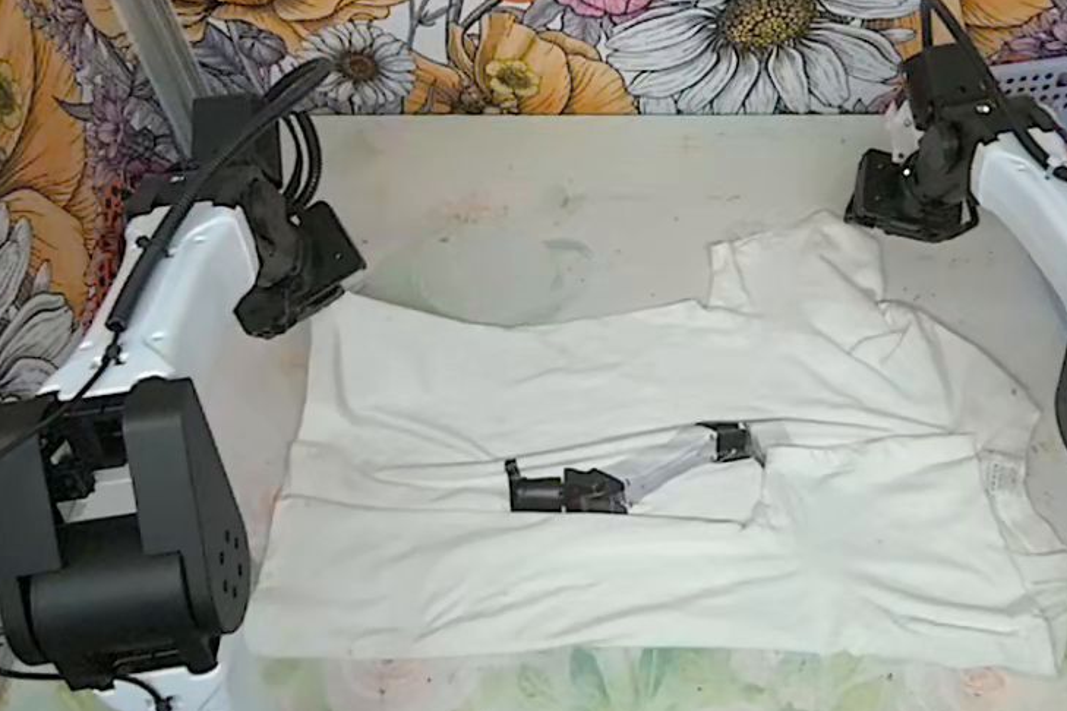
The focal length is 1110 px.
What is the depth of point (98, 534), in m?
0.51
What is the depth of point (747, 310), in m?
1.07
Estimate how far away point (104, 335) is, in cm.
55.0
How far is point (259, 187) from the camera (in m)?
0.70
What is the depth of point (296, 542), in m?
0.92
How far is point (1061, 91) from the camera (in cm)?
121.6
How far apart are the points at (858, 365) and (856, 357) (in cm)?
0.8
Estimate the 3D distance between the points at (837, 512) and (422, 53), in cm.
65.2
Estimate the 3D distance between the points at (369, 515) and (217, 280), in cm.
37.7
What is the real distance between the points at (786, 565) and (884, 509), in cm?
9.8
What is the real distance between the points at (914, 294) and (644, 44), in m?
0.39
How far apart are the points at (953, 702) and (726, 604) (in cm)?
18.7
